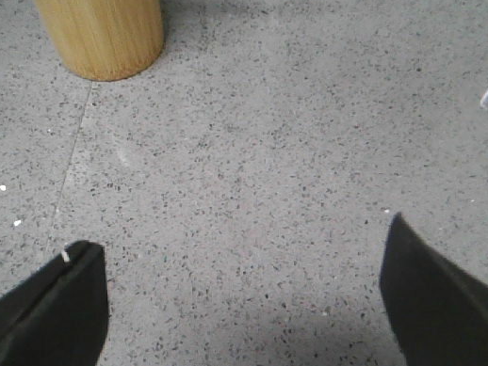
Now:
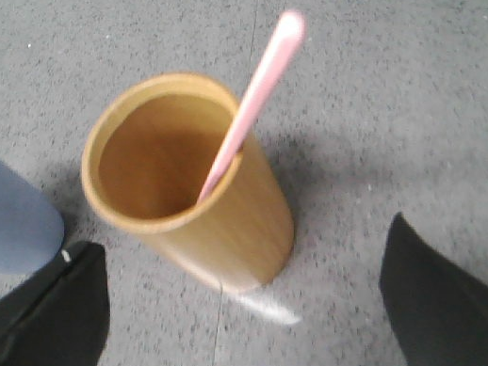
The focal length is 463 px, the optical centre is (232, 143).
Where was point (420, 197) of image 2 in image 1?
[268, 22]
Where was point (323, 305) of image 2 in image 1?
[184, 88]
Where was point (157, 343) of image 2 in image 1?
[23, 116]
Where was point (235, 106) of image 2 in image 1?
out of view
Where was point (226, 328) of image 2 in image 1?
[94, 104]
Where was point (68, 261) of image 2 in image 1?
on the gripper
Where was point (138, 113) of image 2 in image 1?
out of view
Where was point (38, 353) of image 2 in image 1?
on the gripper
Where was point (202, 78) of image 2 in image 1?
out of view
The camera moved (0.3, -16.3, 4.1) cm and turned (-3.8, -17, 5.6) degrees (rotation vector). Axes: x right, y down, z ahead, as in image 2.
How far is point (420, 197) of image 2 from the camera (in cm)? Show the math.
In image 1: (268, 22)
Lens distortion: small
Without the rotation = (268, 22) rotated by (3.8, 17, -5.6) degrees = (401, -31)
Shift in y = -31 − 197 = -228 px
Pixels from centre = -31 − 143 = -174 px
Depth = (focal length × move down − pixels from centre × move ahead) ÷ shift = (463 × (-16.3) − (-174) × 4.1) ÷ (-228) = (-7546.9 − (-713.4)) ÷ (-228) = -6833.5 ÷ (-228) = 30.0 cm
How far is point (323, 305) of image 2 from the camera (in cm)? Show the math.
In image 1: (184, 88)
Lens distortion: small
Without the rotation = (184, 88) rotated by (3.8, 17, -5.6) degrees = (316, 54)
Shift in y = 54 − 305 = -251 px
Pixels from centre = 54 − 143 = -89 px
Depth = (focal length × move down − pixels from centre × move ahead) ÷ shift = (463 × (-16.3) − (-89) × 4.1) ÷ (-251) = (-7546.9 − (-364.9)) ÷ (-251) = -7182 ÷ (-251) = 28.6 cm
